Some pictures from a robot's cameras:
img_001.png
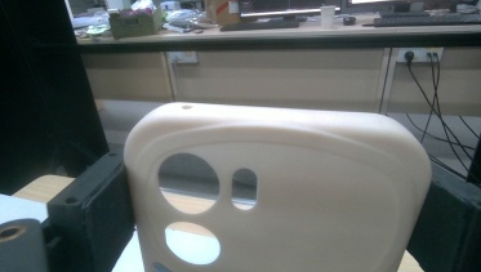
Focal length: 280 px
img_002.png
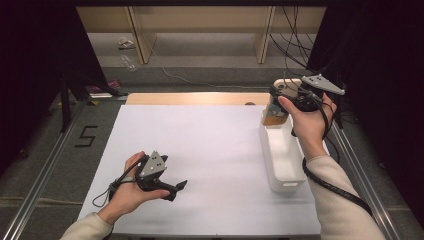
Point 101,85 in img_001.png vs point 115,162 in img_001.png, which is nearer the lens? Point 115,162 in img_001.png
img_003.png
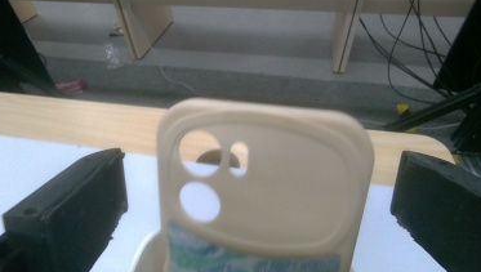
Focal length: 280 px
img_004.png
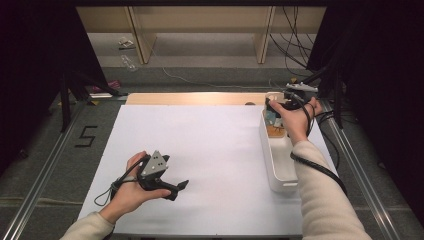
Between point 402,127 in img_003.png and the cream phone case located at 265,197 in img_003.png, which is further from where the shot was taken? Point 402,127 in img_003.png
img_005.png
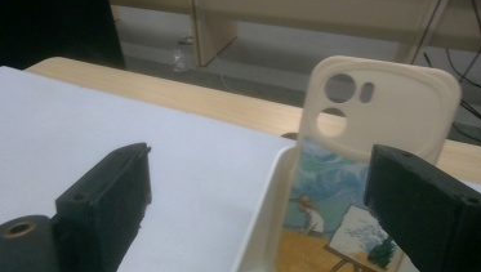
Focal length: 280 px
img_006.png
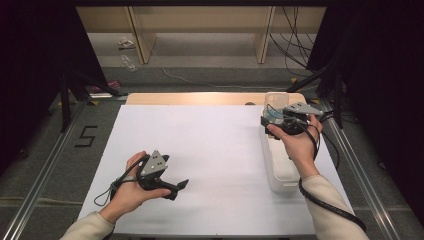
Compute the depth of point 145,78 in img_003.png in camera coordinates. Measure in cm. 155.5 cm
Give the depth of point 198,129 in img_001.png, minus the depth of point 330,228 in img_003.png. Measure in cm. -3.5 cm
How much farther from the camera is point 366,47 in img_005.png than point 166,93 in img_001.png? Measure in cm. 32.9 cm
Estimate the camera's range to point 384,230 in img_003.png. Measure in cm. 24.1 cm
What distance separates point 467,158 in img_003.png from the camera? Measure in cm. 112.1 cm
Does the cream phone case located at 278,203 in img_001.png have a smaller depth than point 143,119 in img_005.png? Yes
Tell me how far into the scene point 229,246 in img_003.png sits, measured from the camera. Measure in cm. 11.8 cm
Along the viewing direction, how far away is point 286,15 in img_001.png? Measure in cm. 174.9 cm
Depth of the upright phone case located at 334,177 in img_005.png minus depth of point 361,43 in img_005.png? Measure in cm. -196.5 cm
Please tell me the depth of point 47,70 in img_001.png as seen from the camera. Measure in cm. 127.1 cm
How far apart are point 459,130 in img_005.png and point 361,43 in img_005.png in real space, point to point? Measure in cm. 104.1 cm
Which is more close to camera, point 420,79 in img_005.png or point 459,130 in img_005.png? Point 420,79 in img_005.png
